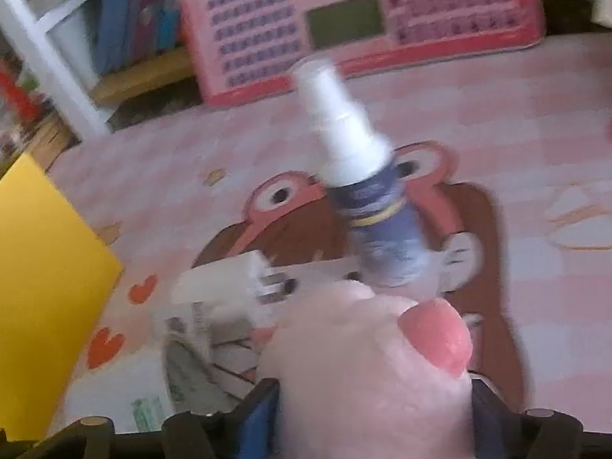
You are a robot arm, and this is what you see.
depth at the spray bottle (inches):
8
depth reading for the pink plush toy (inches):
4
